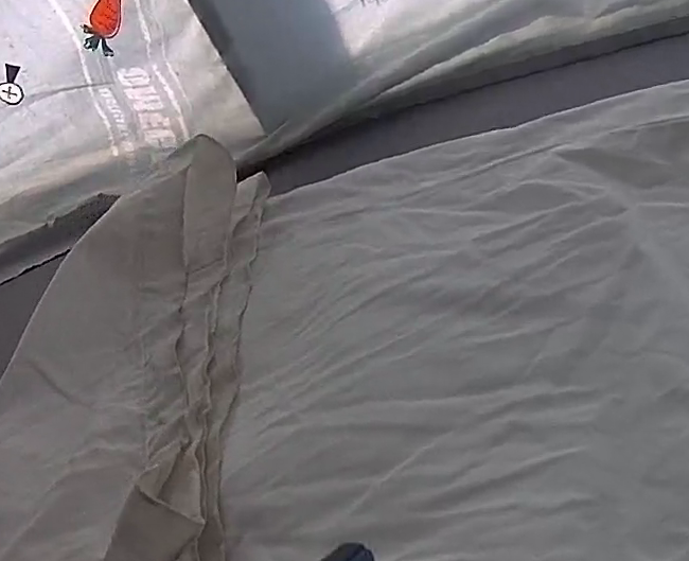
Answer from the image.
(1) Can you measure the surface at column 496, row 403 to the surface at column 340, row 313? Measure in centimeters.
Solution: 10.3 centimeters
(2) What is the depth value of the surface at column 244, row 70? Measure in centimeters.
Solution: 53.7 centimeters
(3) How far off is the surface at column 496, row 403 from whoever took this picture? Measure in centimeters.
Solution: 25.6 centimeters
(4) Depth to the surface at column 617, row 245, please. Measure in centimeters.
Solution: 28.2 centimeters
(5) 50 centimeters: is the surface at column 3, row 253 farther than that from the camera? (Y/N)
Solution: Y
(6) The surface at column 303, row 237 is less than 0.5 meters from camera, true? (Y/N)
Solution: Y
